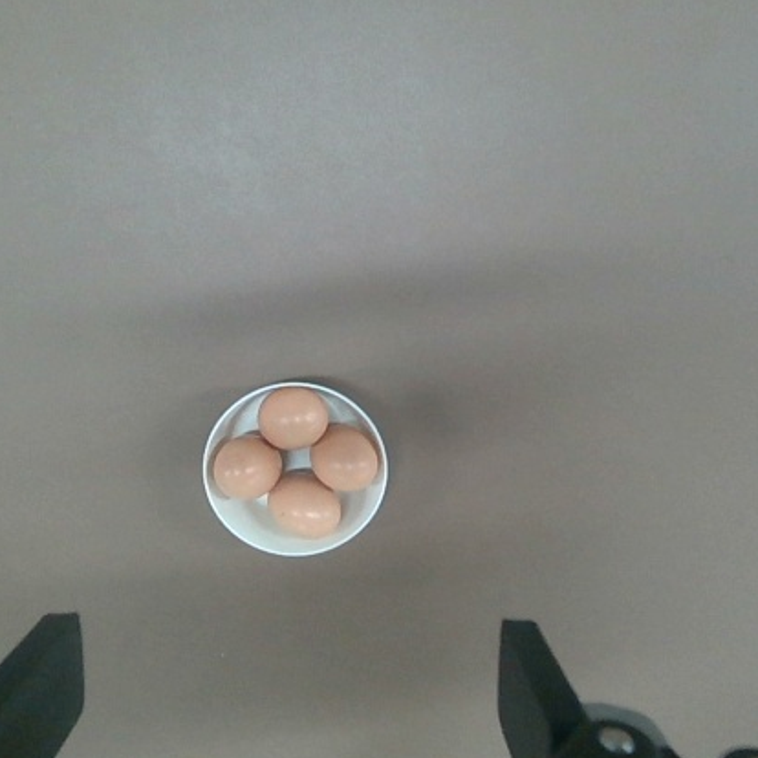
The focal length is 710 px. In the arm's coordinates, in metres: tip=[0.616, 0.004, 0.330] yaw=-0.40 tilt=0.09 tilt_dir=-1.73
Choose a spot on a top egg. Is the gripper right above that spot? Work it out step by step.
Top egg: at (293, 414)
Going straight down, the gripper lands at: (314, 366)
Error right in the picture ~ -0.013 m
Error up in the picture ~ -0.023 m
Picture right, in the arm's axes = (cos(yaw), sin(yaw)) = (cos(-0.40), sin(-0.40)) = (0.921, -0.389)
Picture up, in the arm's axes = (-sin(yaw), cos(yaw)) = (0.389, 0.921)
Move = error right * picture right + error up * picture up = -0.013 * (0.921, -0.389) + (-0.023) * (0.389, 0.921) = (-0.021, -0.016) m
Target = tip + move = (0.616, 0.004) + (-0.021, -0.016) = (0.595, -0.012) m
Length of the move = sqrt((-0.021)**2 + (-0.016)**2) = 0.026 m
Lined up (within 0.02 m)? 0.026 >= 0.02, so no
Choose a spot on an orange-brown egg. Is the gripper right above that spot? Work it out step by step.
Orange-brown egg: at (249, 465)
Going straight down, the gripper lands at: (314, 366)
Error right in the picture ~ -0.042 m
Error up in the picture ~ -0.055 m
Picture right, in the arm's axes = (cos(yaw), sin(yaw)) = (cos(-0.40), sin(-0.40)) = (0.921, -0.389)
Picture up, in the arm's axes = (-sin(yaw), cos(yaw)) = (0.389, 0.921)
Move = error right * picture right + error up * picture up = -0.042 * (0.921, -0.389) + (-0.055) * (0.389, 0.921) = (-0.060, -0.034) m
Target = tip + move = (0.616, 0.004) + (-0.060, -0.034) = (0.556, -0.030) m
Length of the move = sqrt((-0.060)**2 + (-0.034)**2) = 0.069 m
Lined up (within 0.02 m)? 0.069 >= 0.02, so no
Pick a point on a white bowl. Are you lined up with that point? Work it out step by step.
White bowl: at (249, 519)
Going straight down, the gripper lands at: (314, 366)
Error right in the picture ~ -0.045 m
Error up in the picture ~ -0.097 m
Picture right, in the arm's axes = (cos(yaw), sin(yaw)) = (cos(-0.40), sin(-0.40)) = (0.921, -0.389)
Picture up, in the arm's axes = (-sin(yaw), cos(yaw)) = (0.389, 0.921)
Move = error right * picture right + error up * picture up = -0.045 * (0.921, -0.389) + (-0.097) * (0.389, 0.921) = (-0.079, -0.072) m
Target = tip + move = (0.616, 0.004) + (-0.079, -0.072) = (0.537, -0.068) m
Length of the move = sqrt((-0.079)**2 + (-0.072)**2) = 0.107 m
Lined up (within 0.02 m)? 0.107 >= 0.02, so no
